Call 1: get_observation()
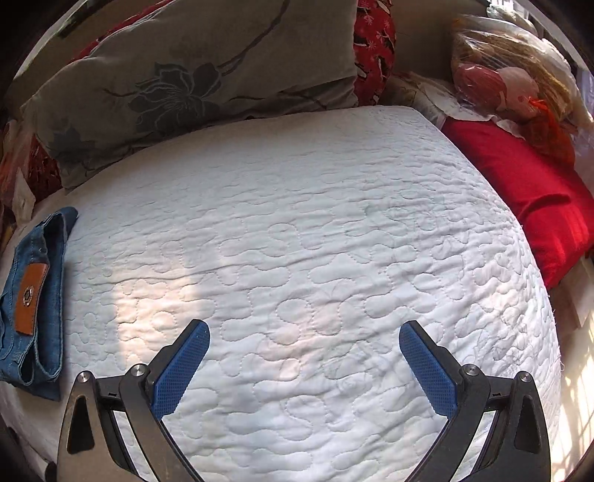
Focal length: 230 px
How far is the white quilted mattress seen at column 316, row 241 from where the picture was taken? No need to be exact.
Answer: Close to 17 cm.
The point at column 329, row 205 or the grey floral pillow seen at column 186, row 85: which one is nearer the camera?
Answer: The point at column 329, row 205, I think.
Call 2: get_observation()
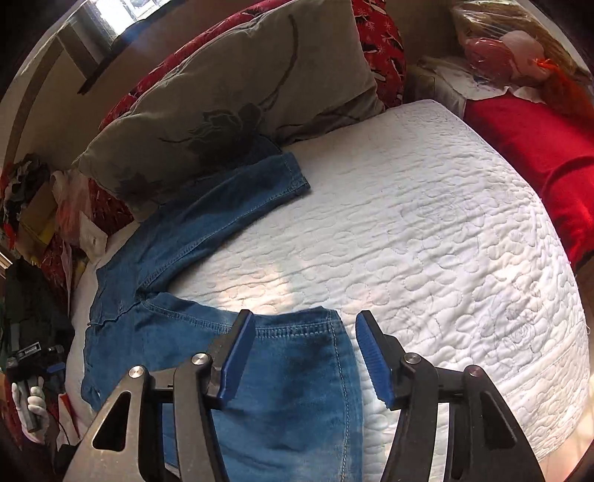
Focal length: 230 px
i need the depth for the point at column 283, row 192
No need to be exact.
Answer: The point at column 283, row 192 sits about 29 cm away.
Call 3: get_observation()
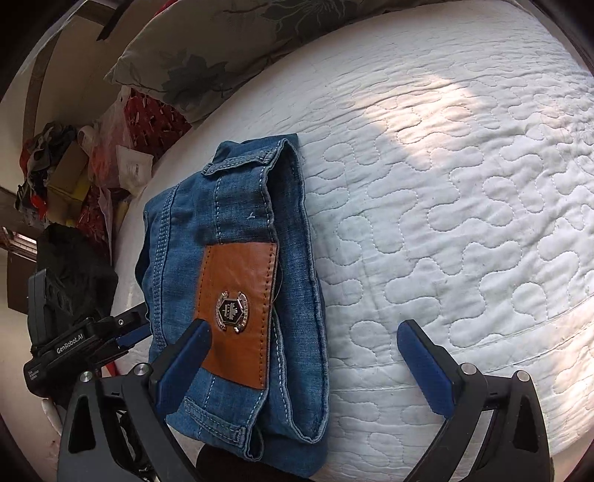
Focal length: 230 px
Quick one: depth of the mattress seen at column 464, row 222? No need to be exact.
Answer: It's 10 cm away.
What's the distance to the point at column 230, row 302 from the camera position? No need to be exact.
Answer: Estimated at 12 cm.
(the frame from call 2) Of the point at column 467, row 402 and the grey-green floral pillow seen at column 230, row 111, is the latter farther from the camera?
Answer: yes
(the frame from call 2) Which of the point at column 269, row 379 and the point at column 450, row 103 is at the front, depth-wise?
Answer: The point at column 269, row 379 is the nearer one.
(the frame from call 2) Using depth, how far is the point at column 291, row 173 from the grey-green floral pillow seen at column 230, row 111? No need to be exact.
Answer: They're about 16 cm apart.
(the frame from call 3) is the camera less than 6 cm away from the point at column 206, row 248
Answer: no
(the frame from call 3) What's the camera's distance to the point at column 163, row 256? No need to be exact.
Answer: Roughly 14 cm from the viewpoint.
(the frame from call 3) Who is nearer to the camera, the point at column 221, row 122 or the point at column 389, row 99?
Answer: The point at column 389, row 99 is closest.
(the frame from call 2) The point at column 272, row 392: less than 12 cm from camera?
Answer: no
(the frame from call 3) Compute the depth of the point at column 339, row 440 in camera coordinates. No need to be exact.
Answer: Maybe 11 cm.
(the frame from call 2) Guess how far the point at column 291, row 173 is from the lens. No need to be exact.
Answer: 29 cm.
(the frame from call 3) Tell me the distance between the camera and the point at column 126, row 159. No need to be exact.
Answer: It's roughly 49 cm from the lens.
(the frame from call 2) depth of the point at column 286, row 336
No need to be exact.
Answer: I'd estimate 20 cm.
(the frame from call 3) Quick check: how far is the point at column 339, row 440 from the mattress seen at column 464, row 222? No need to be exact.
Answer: Best guess: 15 cm.
